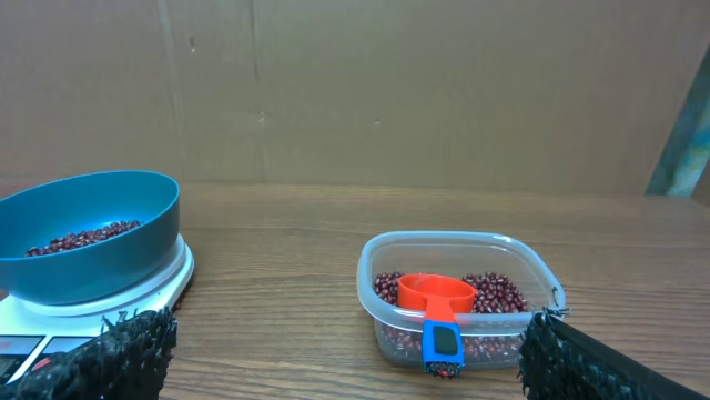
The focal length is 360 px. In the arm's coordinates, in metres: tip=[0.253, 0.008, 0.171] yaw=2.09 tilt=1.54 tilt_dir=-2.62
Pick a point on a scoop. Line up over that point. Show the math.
Scoop: at (423, 296)
Where the gripper would land: below the picture
Gap right in the picture ≈ 0.054 m
Gap up in the picture ≈ 0.145 m
Picture right, in the arm's axes = (cos(yaw), sin(yaw)) = (cos(2.09), sin(2.09)) = (-0.496, 0.868)
Picture up, in the arm's axes = (-sin(yaw), cos(yaw)) = (-0.868, -0.496)
Move = gap right × picture right + gap up × picture up = 0.054 × (-0.496, 0.868) + 0.145 × (-0.868, -0.496) = (-0.153, -0.025) m
Goal = tip + move = (0.253, 0.008) + (-0.153, -0.025) = (0.100, -0.017) m
Distance to move = √((-0.153)² + (-0.025)²) = 0.155 m
Lined up already (within 0.02 m)? 0.155 ≥ 0.02, so no
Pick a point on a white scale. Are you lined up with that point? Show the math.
White scale: at (42, 329)
Where the gripper would land: below the picture
Gap right in the picture ≈ -0.260 m
Gap up in the picture ≈ 0.150 m
Picture right, in the arm's axes = (cos(yaw), sin(yaw)) = (cos(2.09), sin(2.09)) = (-0.496, 0.868)
Picture up, in the arm's axes = (-sin(yaw), cos(yaw)) = (-0.868, -0.496)
Move = gap right × picture right + gap up × picture up = -0.260 × (-0.496, 0.868) + 0.150 × (-0.868, -0.496) = (-0.001, -0.300) m
Goal = tip + move = (0.253, 0.008) + (-0.001, -0.300) = (0.252, -0.292) m
Distance to move = √((-0.001)² + (-0.300)²) = 0.300 m
Lined up (within 0.02 m)? 0.300 ≥ 0.02, so no
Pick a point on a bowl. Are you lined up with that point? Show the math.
Bowl: at (74, 205)
Where the gripper would land: below the picture
Gap right in the picture ≈ -0.303 m
Gap up in the picture ≈ 0.274 m
Picture right, in the arm's axes = (cos(yaw), sin(yaw)) = (cos(2.09), sin(2.09)) = (-0.496, 0.868)
Picture up, in the arm's axes = (-sin(yaw), cos(yaw)) = (-0.868, -0.496)
Move = gap right × picture right + gap up × picture up = -0.303 × (-0.496, 0.868) + 0.274 × (-0.868, -0.496) = (-0.088, -0.399) m
Goal = tip + move = (0.253, 0.008) + (-0.088, -0.399) = (0.165, -0.391) m
Distance to move = √((-0.088)² + (-0.399)²) = 0.409 m
Lined up (within 0.02 m)? 0.409 ≥ 0.02, so no
